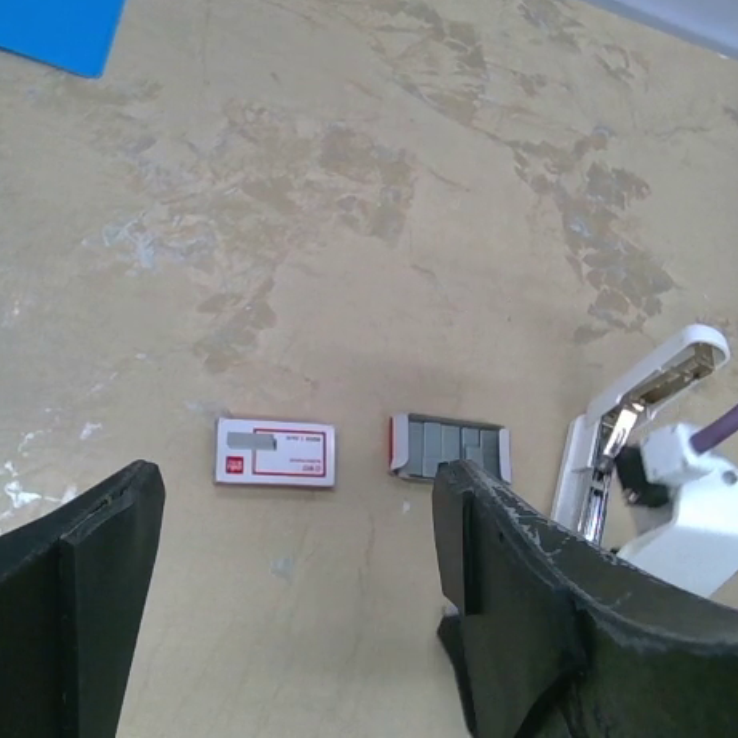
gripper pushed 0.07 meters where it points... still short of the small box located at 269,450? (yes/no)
yes

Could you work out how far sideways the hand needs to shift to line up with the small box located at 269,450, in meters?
0.034 meters to the left.

